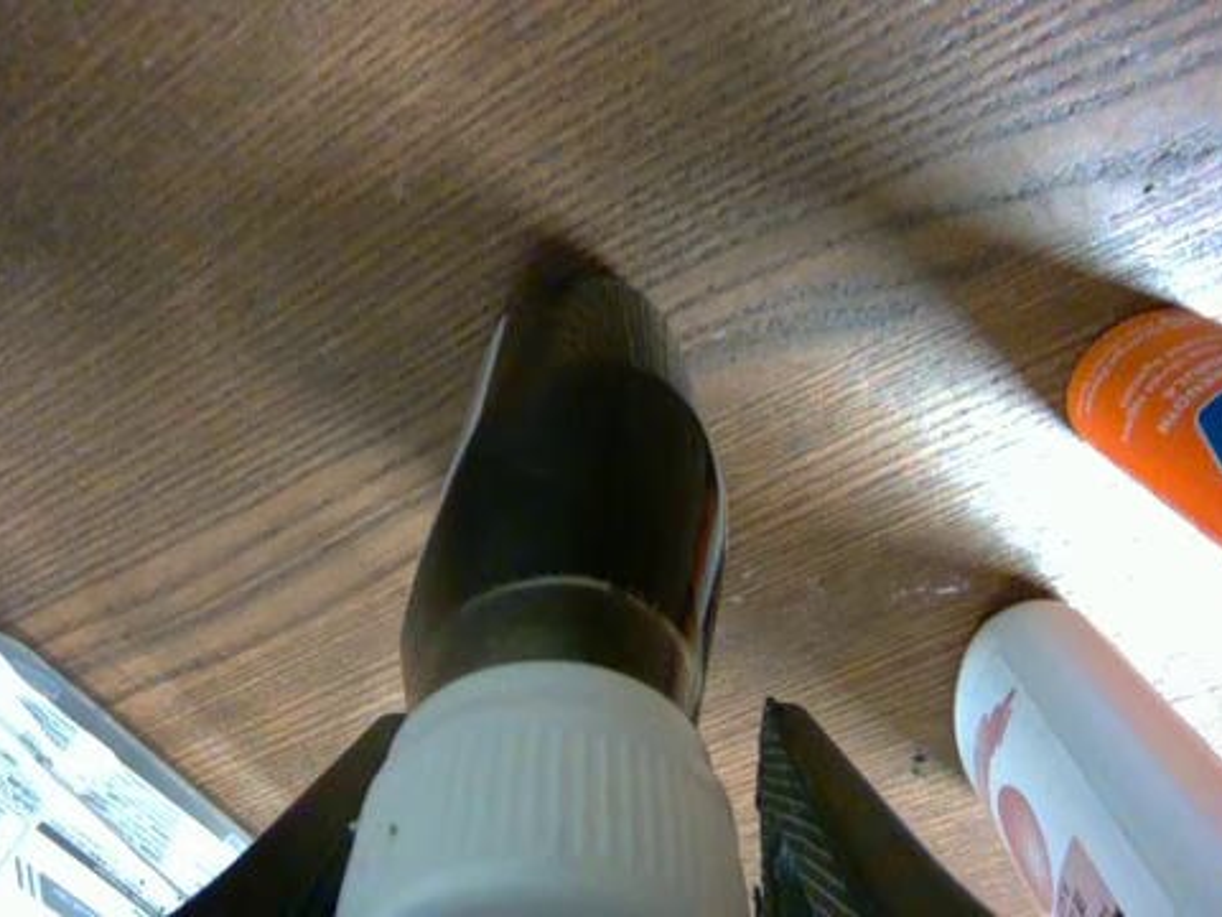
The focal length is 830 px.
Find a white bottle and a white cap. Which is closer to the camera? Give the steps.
White bottle: at (1141, 836), depth ≈ 12.0 cm
White cap: at (548, 811), depth ≈ 5.8 cm
Compare the depths: 5.8 < 12.0
Closer to the camera: white cap
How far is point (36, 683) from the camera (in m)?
0.17
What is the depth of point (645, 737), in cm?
6.6
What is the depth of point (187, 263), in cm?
14.7
